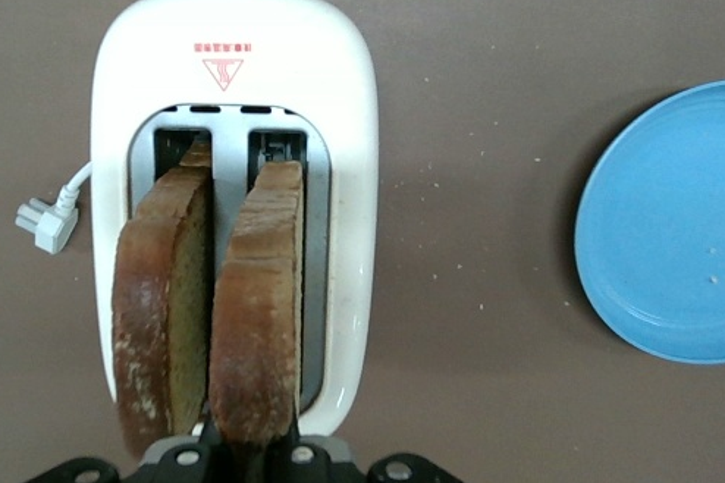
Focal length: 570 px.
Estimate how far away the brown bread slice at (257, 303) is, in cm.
13.9
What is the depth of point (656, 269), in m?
0.406
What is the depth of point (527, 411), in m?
0.439
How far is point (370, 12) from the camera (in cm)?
38.7
